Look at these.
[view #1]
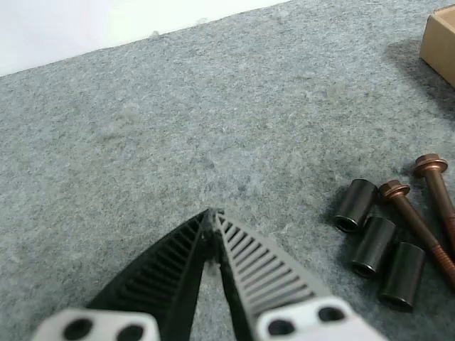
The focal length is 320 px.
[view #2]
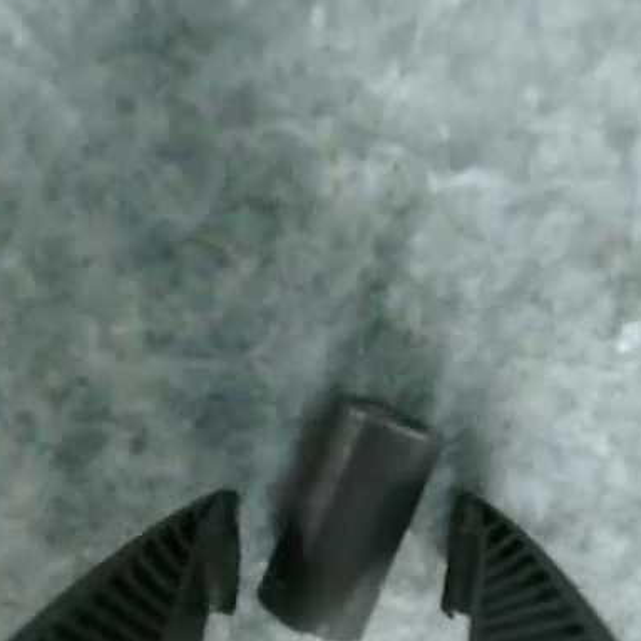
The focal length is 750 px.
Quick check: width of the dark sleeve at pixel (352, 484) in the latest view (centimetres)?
~2.1 cm.
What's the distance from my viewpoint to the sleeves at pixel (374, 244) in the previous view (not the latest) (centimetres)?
~18.8 cm.
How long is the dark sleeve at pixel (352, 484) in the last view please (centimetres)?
~3.8 cm.
